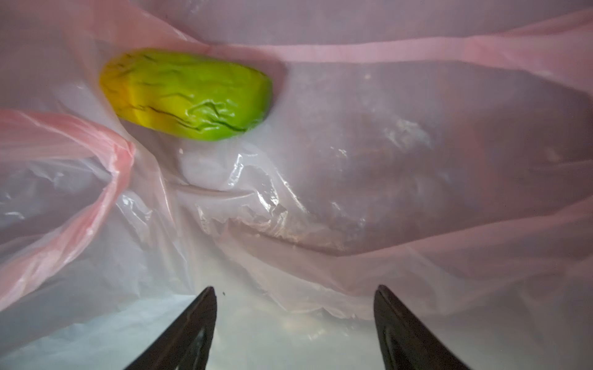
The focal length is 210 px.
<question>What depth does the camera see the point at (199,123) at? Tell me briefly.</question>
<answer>From the lens, the point at (199,123) is about 11.8 cm away.</answer>
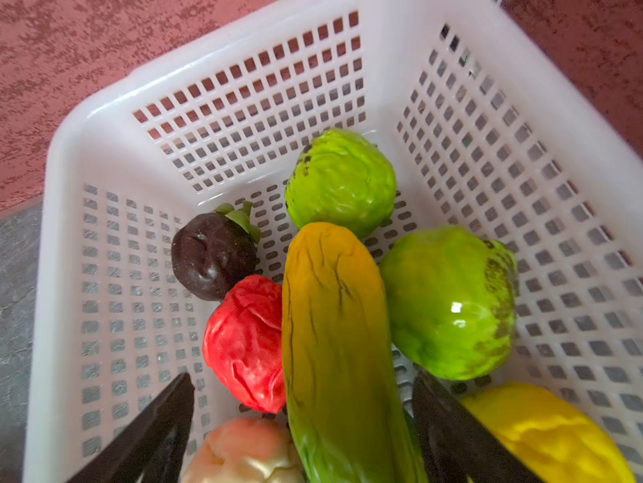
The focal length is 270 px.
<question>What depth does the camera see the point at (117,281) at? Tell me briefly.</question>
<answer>From the lens, the point at (117,281) is about 15.6 cm away.</answer>
